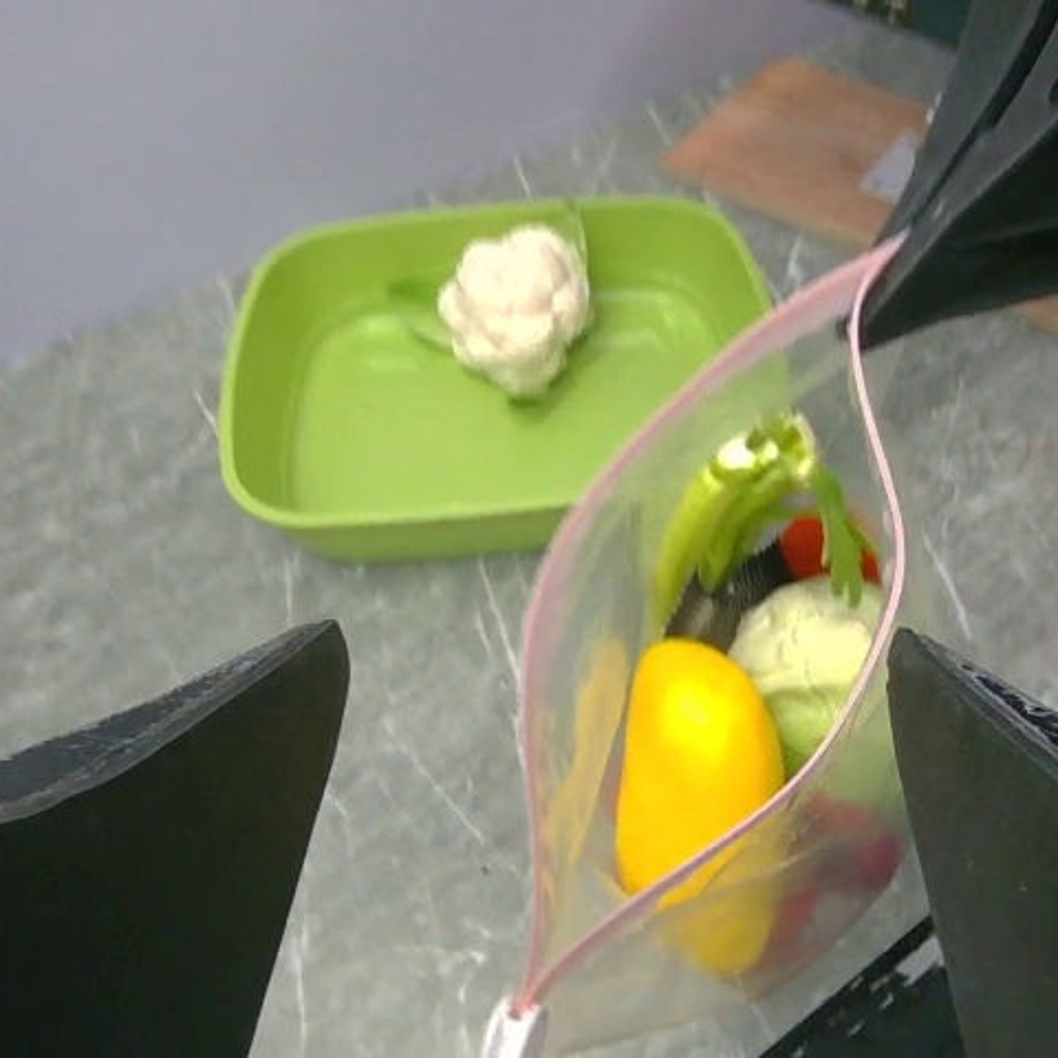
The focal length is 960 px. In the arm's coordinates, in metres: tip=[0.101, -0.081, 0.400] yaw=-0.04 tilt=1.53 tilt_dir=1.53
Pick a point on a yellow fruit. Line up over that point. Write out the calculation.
Yellow fruit: at (706, 770)
Spot straight below the gripper: (634, 1052)
Gap right in the picture ≈ 0.024 m
Gap up in the picture ≈ 0.051 m
Picture right, in the arm's axes = (cos(yaw), sin(yaw)) = (cos(-0.04), sin(-0.04)) = (0.999, -0.040)
Picture up, in the arm's axes = (-sin(yaw), cos(yaw)) = (0.040, 0.999)
Move = gap right * picture right + gap up * picture up = 0.024 * (0.999, -0.040) + 0.051 * (0.040, 0.999) = (0.026, 0.050) m
Goal = tip + move = (0.101, -0.081) + (0.026, 0.050) = (0.127, -0.031) m
Length of the move = sqrt(0.026^2 + 0.050^2) = 0.056 m
Lined up already (within 0.02 m)? 0.056 >= 0.02, so no
